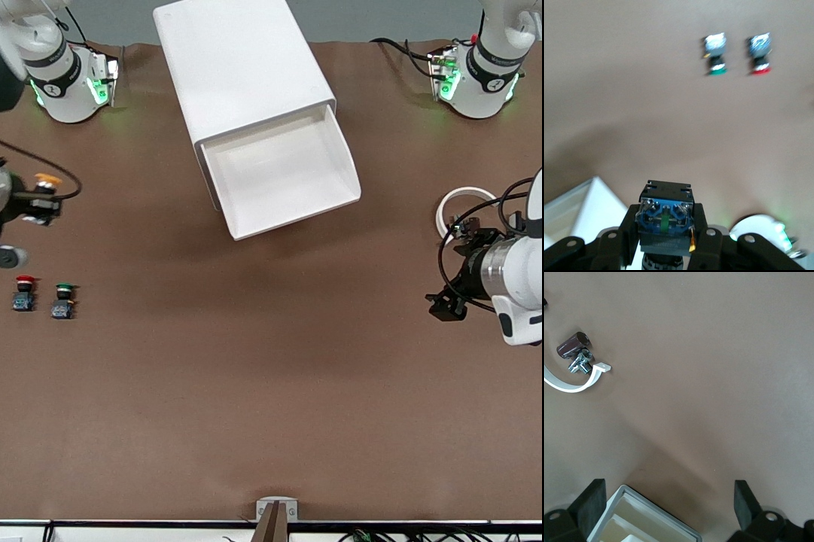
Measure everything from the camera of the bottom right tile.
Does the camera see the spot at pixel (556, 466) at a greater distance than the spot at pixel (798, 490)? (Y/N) Y
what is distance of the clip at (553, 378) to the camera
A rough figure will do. 19 inches
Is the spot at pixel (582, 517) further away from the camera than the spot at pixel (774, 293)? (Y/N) N
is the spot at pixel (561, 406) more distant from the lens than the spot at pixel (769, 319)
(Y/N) Y
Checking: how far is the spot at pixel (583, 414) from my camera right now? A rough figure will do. 20 inches
